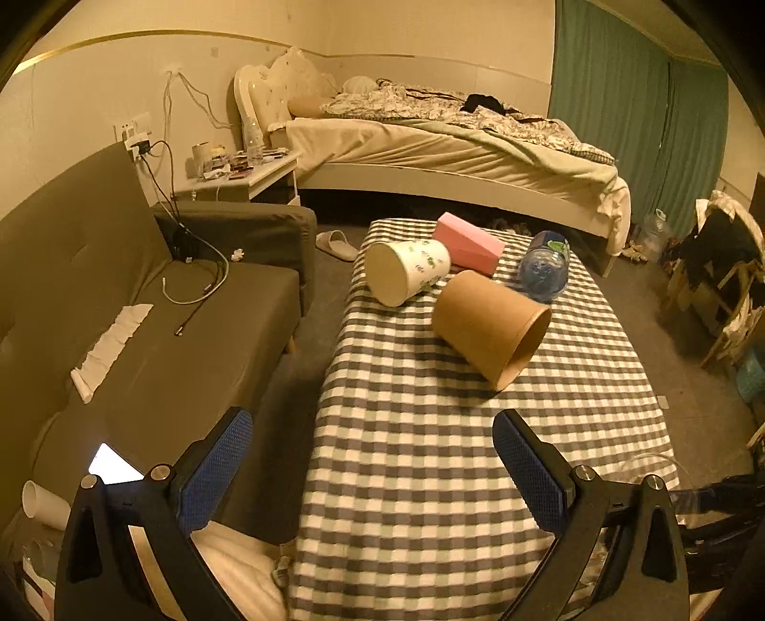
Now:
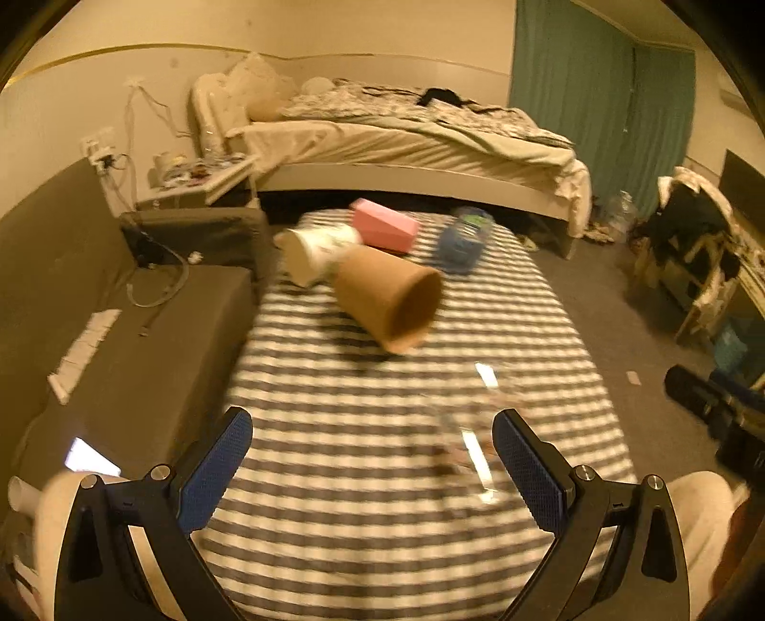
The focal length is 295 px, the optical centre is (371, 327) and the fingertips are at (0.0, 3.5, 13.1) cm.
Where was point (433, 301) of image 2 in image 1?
[540, 337]
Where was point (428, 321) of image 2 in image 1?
[529, 356]
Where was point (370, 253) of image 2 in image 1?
[477, 280]
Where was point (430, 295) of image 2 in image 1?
[539, 331]
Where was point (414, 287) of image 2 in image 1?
[531, 325]
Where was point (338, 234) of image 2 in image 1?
[431, 251]
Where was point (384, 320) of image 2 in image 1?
[495, 355]
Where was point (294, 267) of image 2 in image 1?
[378, 282]
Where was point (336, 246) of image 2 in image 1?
[430, 265]
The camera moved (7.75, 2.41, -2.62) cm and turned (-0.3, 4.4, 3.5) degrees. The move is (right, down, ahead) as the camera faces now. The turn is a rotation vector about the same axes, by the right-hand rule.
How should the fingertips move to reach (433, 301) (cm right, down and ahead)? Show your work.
In image 1: (540, 337)
Lens distortion: too large to triangulate
Depth by eye: about 30.2 cm
Right of the camera: about 6.5 cm
Down from the camera: about -2.7 cm
Offset = (right, down, depth) - fingertips = (6.5, -2.7, 30.2) - (0.0, 3.5, 13.1) = (6.5, -6.2, 17.1) cm
Between the fingers? no
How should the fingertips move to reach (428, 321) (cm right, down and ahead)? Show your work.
In image 1: (529, 356)
Lens distortion: too large to triangulate
Depth by eye: about 31.1 cm
Right of the camera = (x - centre x) * depth / focal length = (428 - 371) * 31.1 / 295 = 6.0 cm
Down from the camera = (y - centre y) * depth / focal length = (321 - 327) * 31.1 / 295 = -0.6 cm
Offset = (right, down, depth) - fingertips = (6.0, -0.6, 31.1) - (0.0, 3.5, 13.1) = (6.0, -4.1, 18.0) cm
Between the fingers? no
